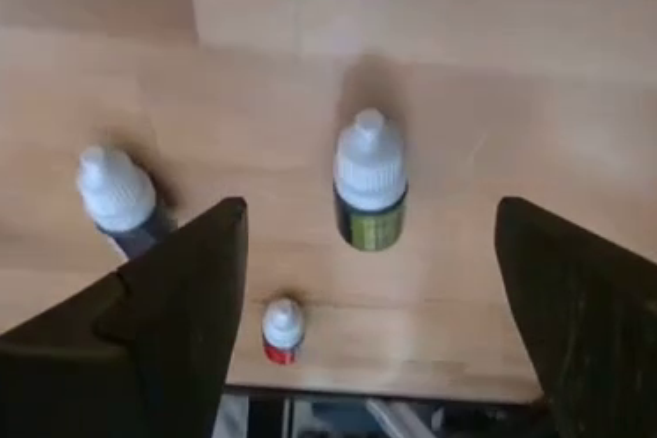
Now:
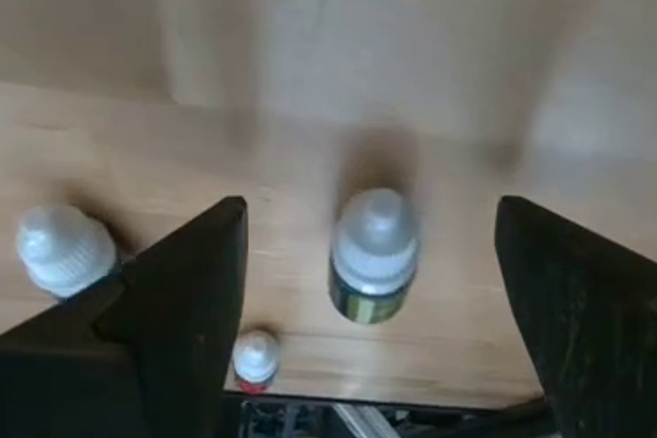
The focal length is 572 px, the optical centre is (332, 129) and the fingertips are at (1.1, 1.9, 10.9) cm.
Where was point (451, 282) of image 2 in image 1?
[458, 231]
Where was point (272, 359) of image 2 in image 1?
[297, 323]
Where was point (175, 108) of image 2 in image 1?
[200, 50]
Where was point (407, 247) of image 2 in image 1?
[397, 159]
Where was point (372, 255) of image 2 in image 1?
[366, 166]
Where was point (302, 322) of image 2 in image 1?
[322, 287]
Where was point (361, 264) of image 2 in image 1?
[358, 179]
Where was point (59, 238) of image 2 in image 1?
[109, 173]
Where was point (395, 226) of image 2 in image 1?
[380, 135]
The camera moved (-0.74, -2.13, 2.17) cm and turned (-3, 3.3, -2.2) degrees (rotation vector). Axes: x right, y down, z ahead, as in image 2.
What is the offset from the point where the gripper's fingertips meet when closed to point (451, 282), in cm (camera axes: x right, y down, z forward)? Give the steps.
In image 1: (458, 231)
Lens distortion: small
With the camera's turn undone = (458, 231) rotated by (3, -3.3, 2.2) degrees = (420, 203)
Parallax in y = 203 - 282 = -79 px
Pixels from centre = 203 - 129 = 74 px
Depth = (focal length * move down - pixels from centre * move ahead) / parallax = (572 * (-2.13) - 74 * 2.17) / (-79) = (-1218.36 - 160.58) / (-79) = -1378.94 / (-79) = 17.5 cm
Right of the camera = (x - centre x) * depth / focal length = (451 - 332) * 17.5 / 572 = 3.6 cm
Down from the camera = (y - centre y) * depth / focal length = (282 - 129) * 17.5 / 572 = 4.7 cm
From the fingertips = (right, down, depth) - fingertips = (3.6, 4.7, 17.5) - (1.1, 1.9, 10.9) = (2.5, 2.8, 6.6) cm
Would closing now pinch that exact spot? no
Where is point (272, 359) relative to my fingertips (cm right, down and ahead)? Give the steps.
In image 1: (297, 323)
Lens distortion: small
With the camera's turn undone = (297, 323) rotated by (3, -3.3, 2.2) degrees = (258, 289)
Parallax in y = 289 - 359 = -70 px
Pixels from centre = 289 - 129 = 160 px
Depth = (focal length * move down - pixels from centre * move ahead) / parallax = (572 * (-2.13) - 160 * 2.17) / (-70) = (-1218.36 - 347.2) / (-70) = -1565.56 / (-70) = 22.4 cm
Right of the camera = (x - centre x) * depth / focal length = (272 - 332) * 22.4 / 572 = -2.3 cm
Down from the camera = (y - centre y) * depth / focal length = (359 - 129) * 22.4 / 572 = 9.0 cm
From the fingertips = (right, down, depth) - fingertips = (-2.3, 9.0, 22.4) - (1.1, 1.9, 10.9) = (-3.4, 7.1, 11.5) cm
Would closing now pinch that exact spot? no
